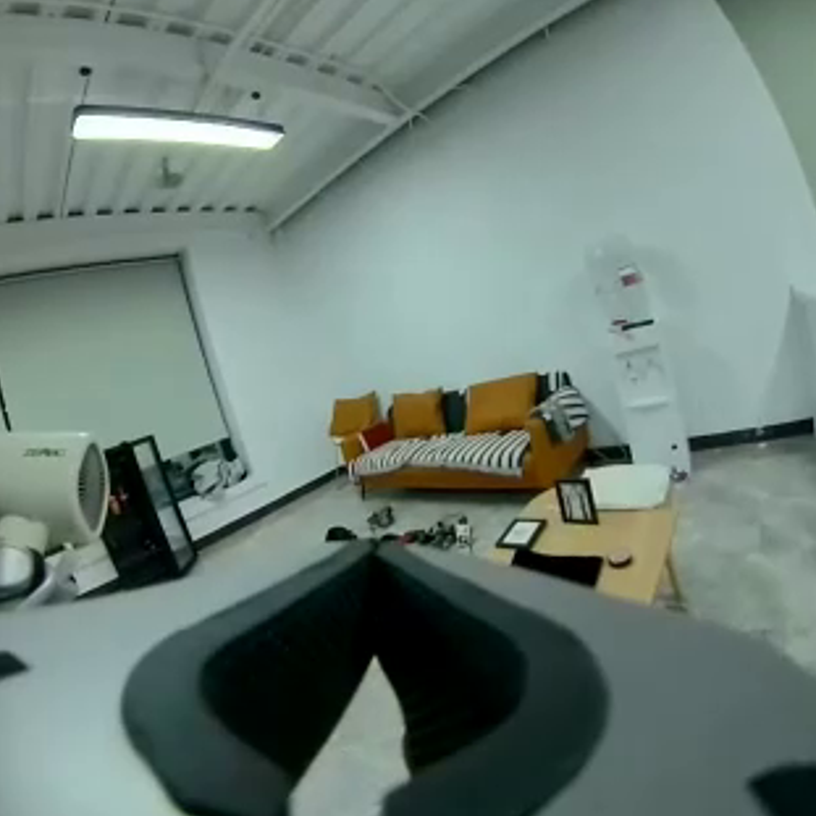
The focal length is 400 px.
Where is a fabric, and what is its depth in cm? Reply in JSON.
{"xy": [499, 405], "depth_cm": 247.1}
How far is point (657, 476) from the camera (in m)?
1.074
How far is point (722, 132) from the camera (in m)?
1.512
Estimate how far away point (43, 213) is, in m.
2.300
